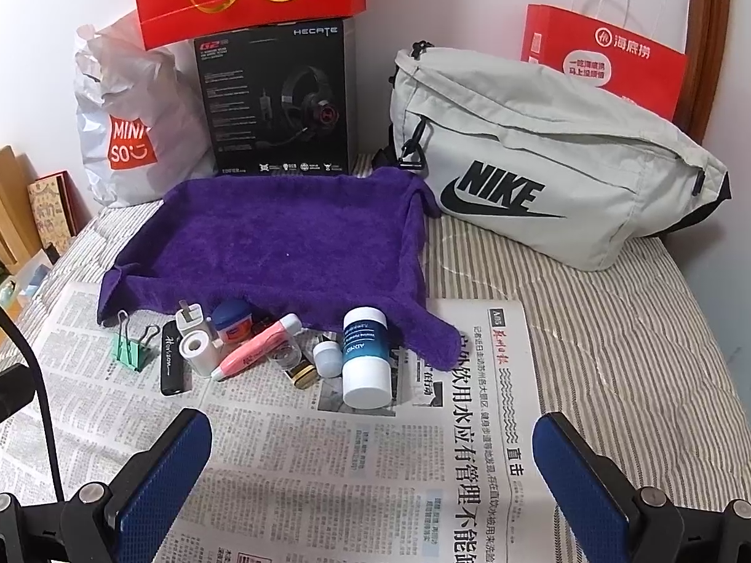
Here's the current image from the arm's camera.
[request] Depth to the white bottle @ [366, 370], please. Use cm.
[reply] 27 cm.
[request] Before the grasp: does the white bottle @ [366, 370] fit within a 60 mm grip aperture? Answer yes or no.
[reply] Yes.
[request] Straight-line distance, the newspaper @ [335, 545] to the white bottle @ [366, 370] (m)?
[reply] 0.13 m.
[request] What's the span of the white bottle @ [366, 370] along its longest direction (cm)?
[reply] 8 cm.
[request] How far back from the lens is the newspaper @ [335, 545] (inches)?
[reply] 8 in.
